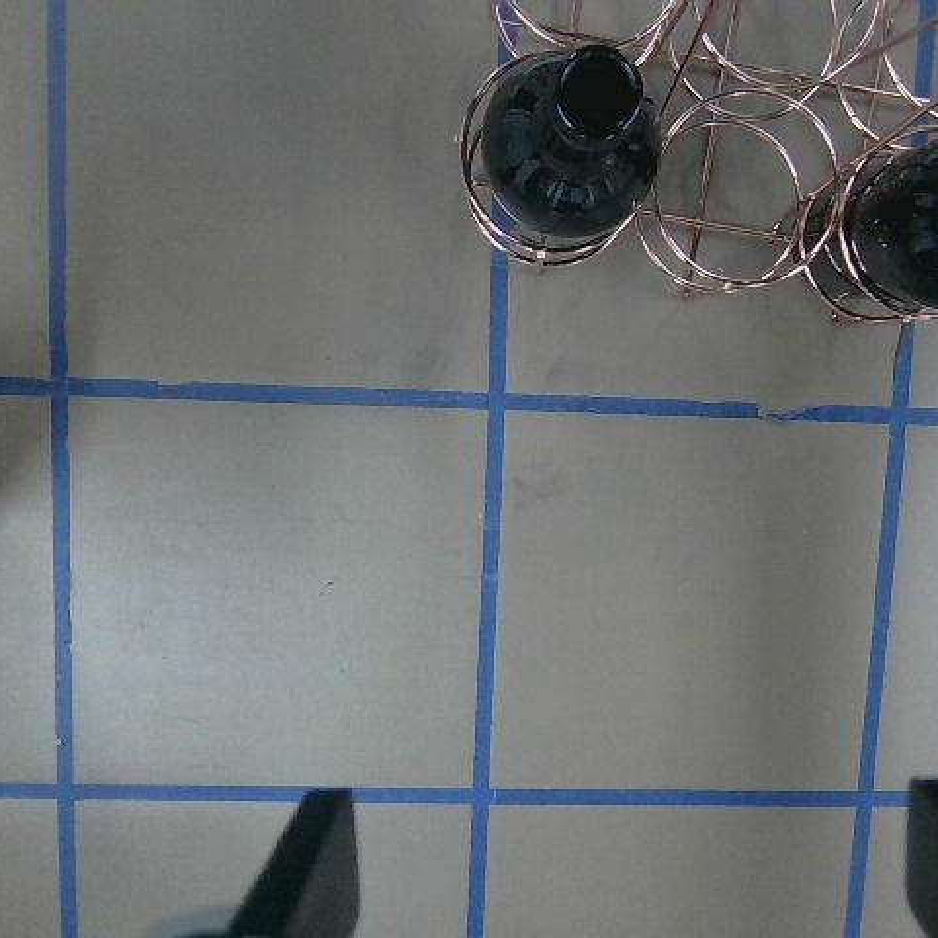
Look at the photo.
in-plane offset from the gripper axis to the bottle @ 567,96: 9 millimeters left / 152 millimeters up
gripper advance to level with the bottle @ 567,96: 118 millimeters
